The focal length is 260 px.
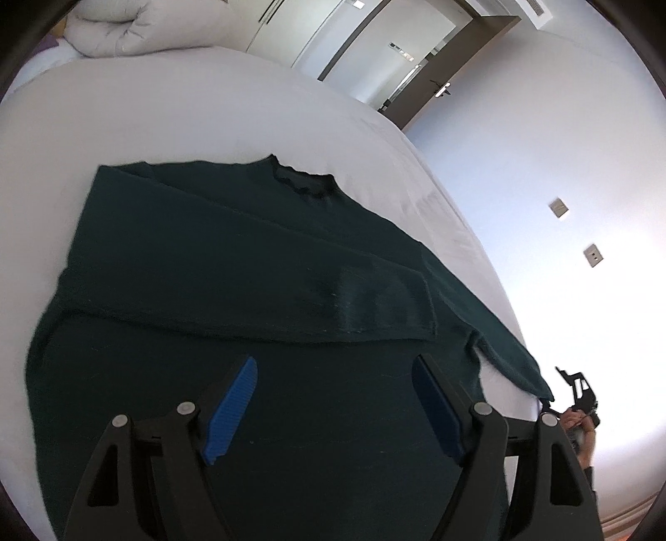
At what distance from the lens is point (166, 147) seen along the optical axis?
0.22 m

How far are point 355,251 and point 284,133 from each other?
0.921 ft

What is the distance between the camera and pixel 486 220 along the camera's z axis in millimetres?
1357

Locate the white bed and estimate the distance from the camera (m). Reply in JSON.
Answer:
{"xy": [166, 104], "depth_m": 0.264}

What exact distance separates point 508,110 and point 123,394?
211.5 cm

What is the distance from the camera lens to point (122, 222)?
0.14 m

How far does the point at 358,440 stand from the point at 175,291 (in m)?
0.15

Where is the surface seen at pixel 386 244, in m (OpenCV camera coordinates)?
(0.065, -0.051, 0.305)

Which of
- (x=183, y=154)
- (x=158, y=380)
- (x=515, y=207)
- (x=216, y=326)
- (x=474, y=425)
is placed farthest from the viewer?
(x=515, y=207)

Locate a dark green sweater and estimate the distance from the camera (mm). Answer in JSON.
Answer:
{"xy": [233, 266], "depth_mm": 178}

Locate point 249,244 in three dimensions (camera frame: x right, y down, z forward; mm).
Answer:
(-67, -34, 198)

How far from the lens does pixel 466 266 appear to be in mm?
489

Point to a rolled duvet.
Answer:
[137,29]

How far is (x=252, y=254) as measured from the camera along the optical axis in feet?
0.64

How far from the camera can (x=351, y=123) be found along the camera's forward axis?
0.65 m

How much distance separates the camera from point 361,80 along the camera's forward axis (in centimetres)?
225.6

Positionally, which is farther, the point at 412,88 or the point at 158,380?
the point at 412,88

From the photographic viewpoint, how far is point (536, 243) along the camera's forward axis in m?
1.08

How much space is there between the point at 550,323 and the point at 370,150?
1245 millimetres

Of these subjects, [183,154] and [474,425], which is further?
[183,154]
